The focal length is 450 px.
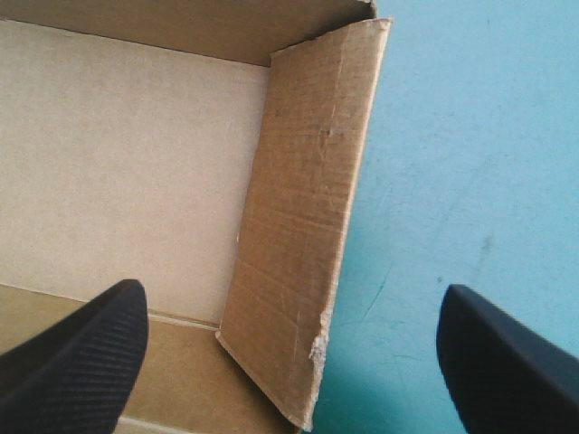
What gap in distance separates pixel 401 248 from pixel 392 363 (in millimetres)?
75

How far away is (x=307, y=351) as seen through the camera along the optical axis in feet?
0.62

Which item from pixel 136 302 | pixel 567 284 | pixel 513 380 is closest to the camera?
pixel 513 380

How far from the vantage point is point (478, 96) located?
0.966 ft

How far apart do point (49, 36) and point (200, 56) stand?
0.10 meters

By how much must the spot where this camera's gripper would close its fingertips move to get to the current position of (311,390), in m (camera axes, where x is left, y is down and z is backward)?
(-0.008, 0.047, -0.061)

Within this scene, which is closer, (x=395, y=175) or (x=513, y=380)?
(x=513, y=380)

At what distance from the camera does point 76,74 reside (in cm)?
30.4

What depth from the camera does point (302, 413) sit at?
18.6cm

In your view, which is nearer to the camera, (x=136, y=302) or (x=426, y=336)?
(x=136, y=302)

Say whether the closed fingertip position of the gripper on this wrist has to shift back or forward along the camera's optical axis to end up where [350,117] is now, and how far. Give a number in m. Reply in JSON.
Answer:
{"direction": "forward", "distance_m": 0.066}

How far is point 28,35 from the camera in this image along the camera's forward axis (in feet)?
1.01

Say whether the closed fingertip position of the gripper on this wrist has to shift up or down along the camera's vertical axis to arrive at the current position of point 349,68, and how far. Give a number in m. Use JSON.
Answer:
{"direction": "up", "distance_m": 0.087}

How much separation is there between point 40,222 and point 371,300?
0.23 metres

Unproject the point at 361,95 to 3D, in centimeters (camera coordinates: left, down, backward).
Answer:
(-3.0, -4.1, -18.3)

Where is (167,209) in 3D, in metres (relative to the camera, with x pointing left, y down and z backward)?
(0.081, 0.009, -0.300)

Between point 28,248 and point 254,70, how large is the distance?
193mm

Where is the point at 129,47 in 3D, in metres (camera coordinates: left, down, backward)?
(0.107, -0.100, -0.304)

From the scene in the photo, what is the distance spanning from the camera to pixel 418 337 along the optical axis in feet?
0.96

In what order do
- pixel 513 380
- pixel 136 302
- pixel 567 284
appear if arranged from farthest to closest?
pixel 567 284, pixel 136 302, pixel 513 380

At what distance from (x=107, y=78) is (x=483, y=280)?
0.928ft

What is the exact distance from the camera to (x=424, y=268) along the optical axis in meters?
0.29

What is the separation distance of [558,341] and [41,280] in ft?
1.12

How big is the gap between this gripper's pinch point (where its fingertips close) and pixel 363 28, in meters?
0.13

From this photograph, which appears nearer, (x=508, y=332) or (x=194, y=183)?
(x=508, y=332)

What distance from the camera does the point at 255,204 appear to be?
0.891ft

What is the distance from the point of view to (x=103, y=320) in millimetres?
96
